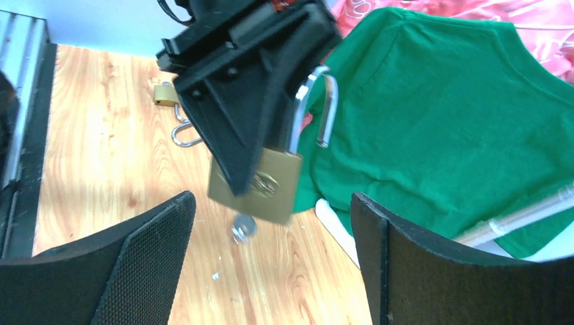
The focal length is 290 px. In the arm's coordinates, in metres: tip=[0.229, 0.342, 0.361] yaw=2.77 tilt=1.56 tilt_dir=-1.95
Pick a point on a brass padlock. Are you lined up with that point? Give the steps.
Brass padlock: pixel (266, 203)
Where the gripper would land if it went straight down: (162, 320)
Gap right in the picture ≈ 0.010 m
Gap up in the picture ≈ 0.018 m
Picture right, in the arm's axes = (cos(yaw), sin(yaw)) = (cos(2.77), sin(2.77)) = (-0.932, 0.363)
Picture up, in the arm's axes = (-sin(yaw), cos(yaw)) = (-0.363, -0.932)
Move = gap right × picture right + gap up × picture up = 0.010 × (-0.932, 0.363) + 0.018 × (-0.363, -0.932) = (-0.016, -0.013) m
Goal = tip + move = (0.229, 0.342) + (-0.016, -0.013) = (0.213, 0.329) m
Distance to move = √((-0.016)² + (-0.013)²) = 0.021 m
Lined up (within 0.02 m)? 0.021 ≥ 0.02, so no
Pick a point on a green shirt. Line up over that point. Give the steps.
Green shirt: pixel (451, 145)
Where the gripper would land if it went straight down: (162, 320)
Gap right in the picture ≈ 0.323 m
Gap up in the picture ≈ 0.223 m
Picture right, in the arm's axes = (cos(yaw), sin(yaw)) = (cos(2.77), sin(2.77)) = (-0.932, 0.363)
Picture up, in the arm's axes = (-sin(yaw), cos(yaw)) = (-0.363, -0.932)
Move = gap right × picture right + gap up × picture up = 0.323 × (-0.932, 0.363) + 0.223 × (-0.363, -0.932) = (-0.382, -0.091) m
Goal = tip + move = (0.229, 0.342) + (-0.382, -0.091) = (-0.153, 0.251) m
Distance to move = √((-0.382)² + (-0.091)²) = 0.393 m
Already lined up (within 0.02 m)? 0.393 ≥ 0.02, so no
